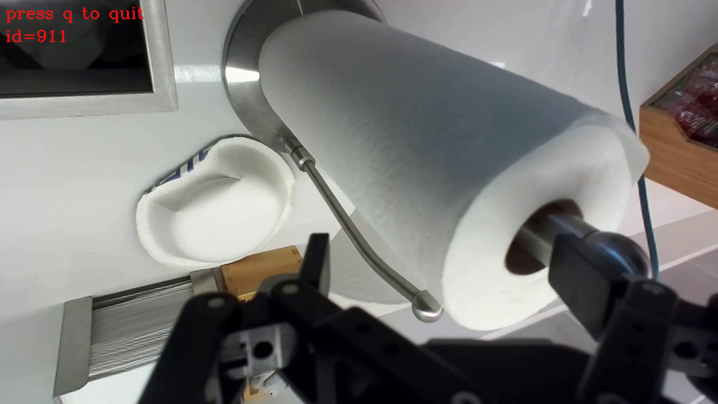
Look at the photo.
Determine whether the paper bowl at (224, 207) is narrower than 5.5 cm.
No.
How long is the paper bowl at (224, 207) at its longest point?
15.8 cm.
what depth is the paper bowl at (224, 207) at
38.8 cm.
